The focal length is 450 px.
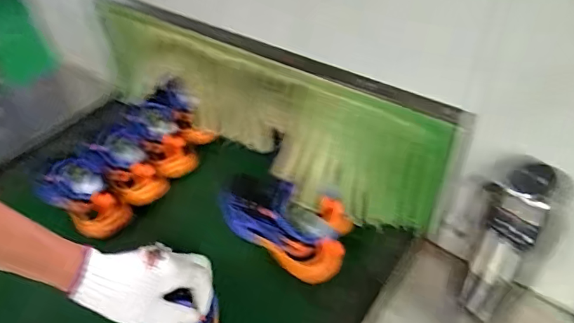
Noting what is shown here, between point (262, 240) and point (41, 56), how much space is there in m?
0.773

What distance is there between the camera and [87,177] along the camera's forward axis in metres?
0.729

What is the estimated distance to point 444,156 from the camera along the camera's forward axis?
601 mm

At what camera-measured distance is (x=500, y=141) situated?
2.072ft

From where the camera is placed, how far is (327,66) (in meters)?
0.645

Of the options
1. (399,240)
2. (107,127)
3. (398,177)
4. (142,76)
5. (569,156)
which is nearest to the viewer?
(569,156)

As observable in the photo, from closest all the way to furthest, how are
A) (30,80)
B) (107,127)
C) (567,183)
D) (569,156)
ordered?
(567,183)
(569,156)
(107,127)
(30,80)

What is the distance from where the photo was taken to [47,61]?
3.620ft

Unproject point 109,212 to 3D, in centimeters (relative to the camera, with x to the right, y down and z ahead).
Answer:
(-29.7, 8.5, 74.8)

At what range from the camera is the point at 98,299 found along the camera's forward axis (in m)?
0.467

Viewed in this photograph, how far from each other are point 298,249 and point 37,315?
380mm

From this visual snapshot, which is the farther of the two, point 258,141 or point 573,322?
point 258,141

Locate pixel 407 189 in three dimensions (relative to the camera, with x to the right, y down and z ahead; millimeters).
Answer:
(178, 41, 655)

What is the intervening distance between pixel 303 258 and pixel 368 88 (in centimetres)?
27.0

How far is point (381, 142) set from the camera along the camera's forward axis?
0.654 meters

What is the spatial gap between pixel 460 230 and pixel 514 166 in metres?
0.137

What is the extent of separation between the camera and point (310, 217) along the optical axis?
2.151 feet

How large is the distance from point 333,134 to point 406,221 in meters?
0.180

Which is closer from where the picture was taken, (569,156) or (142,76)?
(569,156)

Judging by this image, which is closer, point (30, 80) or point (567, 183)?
point (567, 183)

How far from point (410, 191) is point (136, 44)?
2.108 feet

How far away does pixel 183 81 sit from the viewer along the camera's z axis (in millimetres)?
886

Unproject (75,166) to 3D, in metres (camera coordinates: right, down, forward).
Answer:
(-0.353, 0.009, 0.746)
